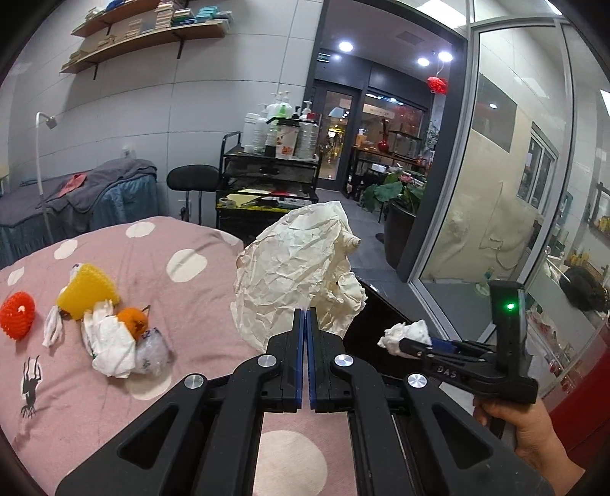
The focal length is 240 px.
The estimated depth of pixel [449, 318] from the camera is one hundred thirty centimetres.
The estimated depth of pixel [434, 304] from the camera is one hundred forty-three centimetres.
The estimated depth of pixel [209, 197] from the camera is one hundred eleven centimetres.
